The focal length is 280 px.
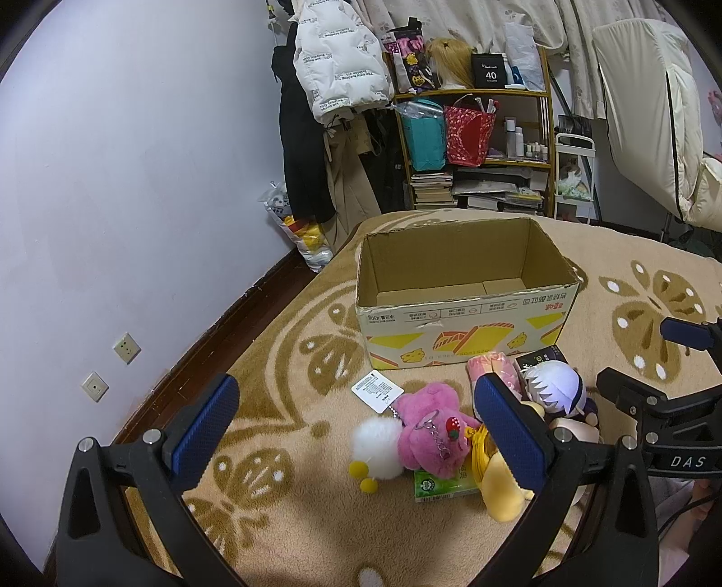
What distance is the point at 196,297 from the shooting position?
100.4 centimetres

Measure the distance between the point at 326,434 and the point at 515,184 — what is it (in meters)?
1.294

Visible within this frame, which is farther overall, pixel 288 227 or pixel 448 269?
pixel 288 227

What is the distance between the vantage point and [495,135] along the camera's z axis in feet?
3.351

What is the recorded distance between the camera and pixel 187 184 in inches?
34.26

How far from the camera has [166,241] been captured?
2.780 feet

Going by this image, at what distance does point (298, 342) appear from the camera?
0.406 metres

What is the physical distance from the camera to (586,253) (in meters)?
0.405

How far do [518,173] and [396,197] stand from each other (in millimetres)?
605

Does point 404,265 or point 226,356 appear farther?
point 226,356

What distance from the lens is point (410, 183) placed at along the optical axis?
1182 mm

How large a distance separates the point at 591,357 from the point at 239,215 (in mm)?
1264

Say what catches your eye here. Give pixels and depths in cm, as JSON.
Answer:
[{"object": "green packet", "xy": [445, 486], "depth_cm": 18.3}, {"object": "pink plush", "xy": [429, 428], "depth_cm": 20.0}]

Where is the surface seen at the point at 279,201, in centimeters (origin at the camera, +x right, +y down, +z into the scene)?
(-34.2, -41.2, 115.0)

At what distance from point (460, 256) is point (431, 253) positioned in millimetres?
45

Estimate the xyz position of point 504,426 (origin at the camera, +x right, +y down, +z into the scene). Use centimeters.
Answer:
(5.0, 4.4, 7.7)

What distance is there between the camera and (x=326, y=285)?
0.521 meters

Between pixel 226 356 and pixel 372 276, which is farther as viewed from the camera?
pixel 226 356
